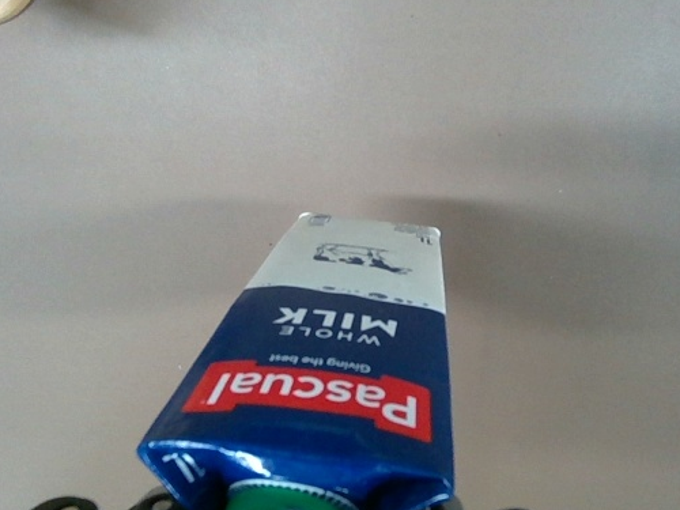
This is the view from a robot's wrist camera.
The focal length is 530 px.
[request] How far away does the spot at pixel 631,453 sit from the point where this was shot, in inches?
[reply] I'd say 19.0in.
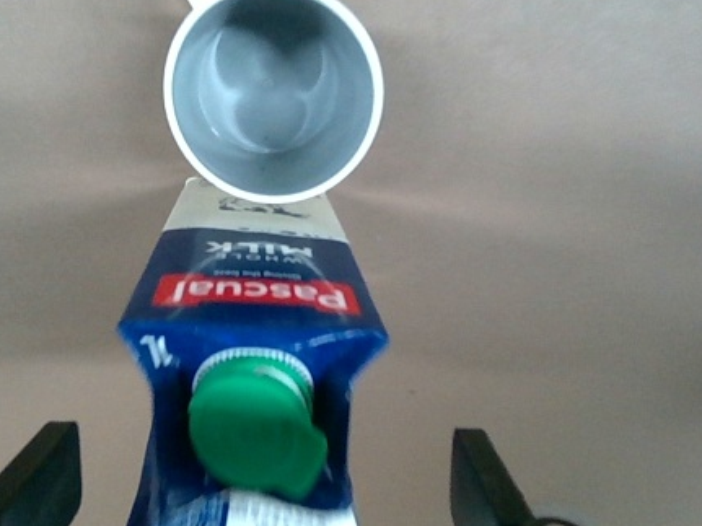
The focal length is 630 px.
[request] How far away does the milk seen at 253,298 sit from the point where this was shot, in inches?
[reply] I'd say 6.9in.
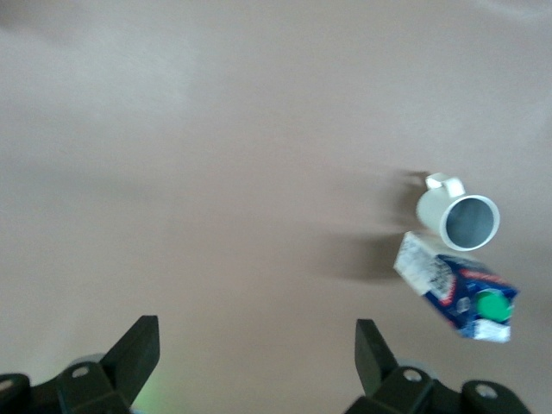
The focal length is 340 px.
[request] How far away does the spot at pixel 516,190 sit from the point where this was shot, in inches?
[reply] I'd say 22.5in.
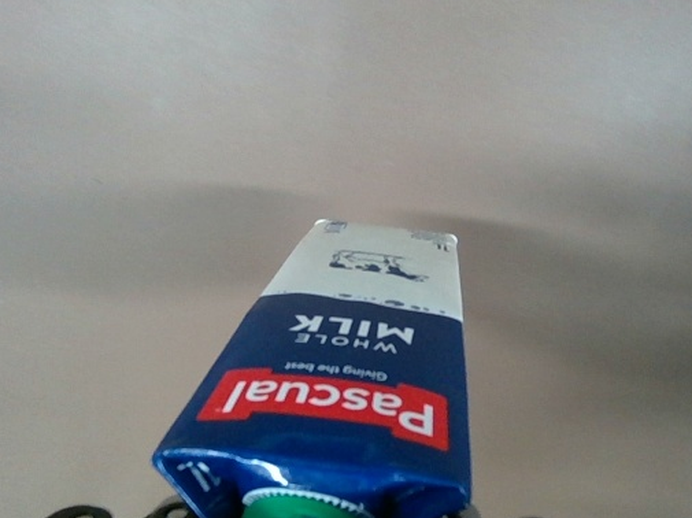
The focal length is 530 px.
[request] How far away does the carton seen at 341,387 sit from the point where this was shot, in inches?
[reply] I'd say 4.7in.
